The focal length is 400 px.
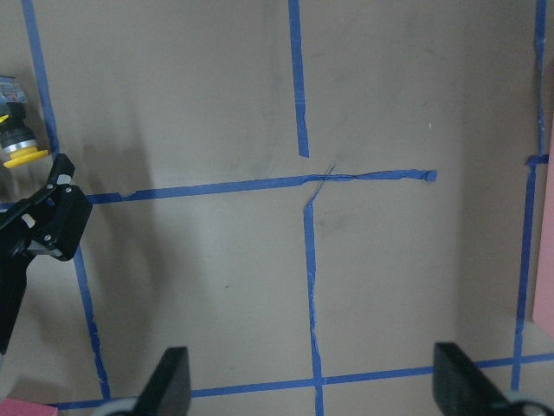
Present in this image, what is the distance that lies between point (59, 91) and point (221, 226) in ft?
0.657

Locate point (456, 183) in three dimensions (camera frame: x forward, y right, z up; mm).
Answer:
(415, 184, 27)

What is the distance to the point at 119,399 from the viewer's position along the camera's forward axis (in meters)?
0.459

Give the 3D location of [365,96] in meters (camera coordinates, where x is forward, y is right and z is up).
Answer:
(0.391, 0.085, 0.110)

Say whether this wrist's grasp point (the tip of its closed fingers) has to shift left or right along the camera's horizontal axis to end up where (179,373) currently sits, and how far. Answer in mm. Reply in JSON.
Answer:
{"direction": "left", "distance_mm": 45}

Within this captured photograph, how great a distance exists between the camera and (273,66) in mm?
381

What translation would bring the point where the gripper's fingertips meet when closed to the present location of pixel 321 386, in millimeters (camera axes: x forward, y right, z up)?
(305, 38, -148)

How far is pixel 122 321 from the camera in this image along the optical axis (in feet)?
1.432

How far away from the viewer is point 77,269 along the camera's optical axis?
0.421 m

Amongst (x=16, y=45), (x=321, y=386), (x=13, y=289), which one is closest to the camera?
(x=13, y=289)

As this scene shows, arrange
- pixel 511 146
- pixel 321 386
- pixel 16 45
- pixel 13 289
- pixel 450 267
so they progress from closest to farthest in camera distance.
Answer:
pixel 13 289 → pixel 16 45 → pixel 511 146 → pixel 450 267 → pixel 321 386

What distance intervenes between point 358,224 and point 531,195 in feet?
0.604

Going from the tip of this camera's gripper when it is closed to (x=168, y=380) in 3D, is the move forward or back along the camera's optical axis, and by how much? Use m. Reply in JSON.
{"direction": "back", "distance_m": 0.039}

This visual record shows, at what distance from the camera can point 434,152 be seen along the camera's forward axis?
0.406m

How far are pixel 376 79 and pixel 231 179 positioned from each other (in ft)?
0.565

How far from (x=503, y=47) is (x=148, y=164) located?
36.3 centimetres

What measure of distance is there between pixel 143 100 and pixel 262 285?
222mm

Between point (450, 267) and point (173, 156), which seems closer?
point (173, 156)

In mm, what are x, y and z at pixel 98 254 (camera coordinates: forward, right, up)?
(418, -187, -47)

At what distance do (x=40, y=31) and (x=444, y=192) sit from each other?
1.378ft

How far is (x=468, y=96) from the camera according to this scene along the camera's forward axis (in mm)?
395

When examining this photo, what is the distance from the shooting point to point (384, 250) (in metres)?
0.429

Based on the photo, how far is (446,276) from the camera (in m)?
0.439

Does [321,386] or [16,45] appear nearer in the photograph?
[16,45]

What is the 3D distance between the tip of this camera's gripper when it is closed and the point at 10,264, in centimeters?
25.2

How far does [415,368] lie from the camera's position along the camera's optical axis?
1.527ft
